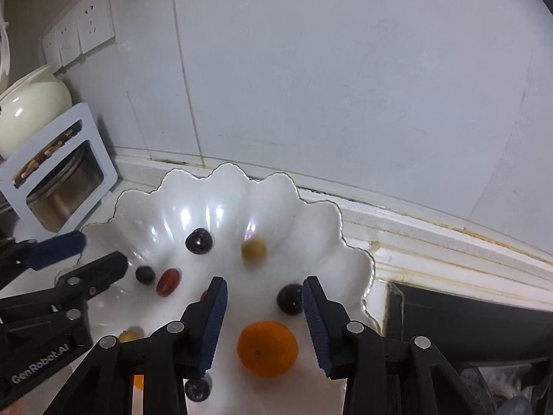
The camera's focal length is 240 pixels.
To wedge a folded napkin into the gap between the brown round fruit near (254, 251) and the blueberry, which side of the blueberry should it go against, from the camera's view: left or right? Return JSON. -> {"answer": "right"}
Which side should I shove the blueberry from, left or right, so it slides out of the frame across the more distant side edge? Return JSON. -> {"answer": "left"}
